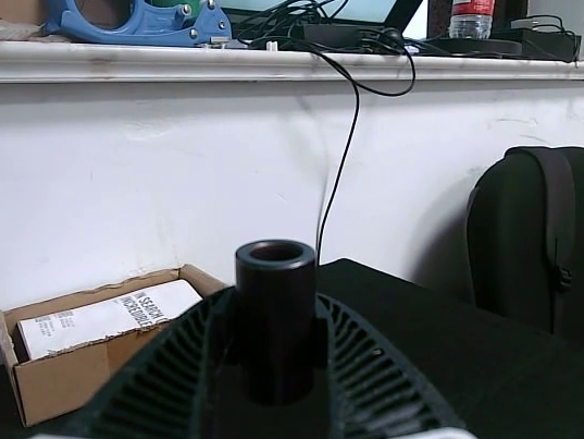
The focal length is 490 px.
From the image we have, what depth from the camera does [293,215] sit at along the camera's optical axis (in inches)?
25.05

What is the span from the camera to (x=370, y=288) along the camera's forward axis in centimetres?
60.0

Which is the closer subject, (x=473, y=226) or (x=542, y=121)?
(x=473, y=226)

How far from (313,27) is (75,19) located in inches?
12.59

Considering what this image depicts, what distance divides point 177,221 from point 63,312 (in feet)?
0.466

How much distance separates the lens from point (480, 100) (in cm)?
86.1

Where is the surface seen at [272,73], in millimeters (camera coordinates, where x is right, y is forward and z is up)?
(-22, 544, 161)

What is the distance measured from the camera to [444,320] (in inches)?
20.16

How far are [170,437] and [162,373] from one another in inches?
0.62

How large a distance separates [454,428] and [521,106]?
99.9 cm

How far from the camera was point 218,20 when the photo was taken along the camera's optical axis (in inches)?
19.56

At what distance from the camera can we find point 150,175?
499 millimetres

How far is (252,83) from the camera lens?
55.8cm

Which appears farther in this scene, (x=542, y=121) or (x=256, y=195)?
(x=542, y=121)

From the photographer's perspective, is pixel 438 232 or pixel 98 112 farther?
pixel 438 232

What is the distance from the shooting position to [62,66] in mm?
399

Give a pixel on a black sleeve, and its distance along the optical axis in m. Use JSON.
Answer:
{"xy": [274, 291], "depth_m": 0.115}

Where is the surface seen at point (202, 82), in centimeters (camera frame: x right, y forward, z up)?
(-9.4, 51.7, 14.4)
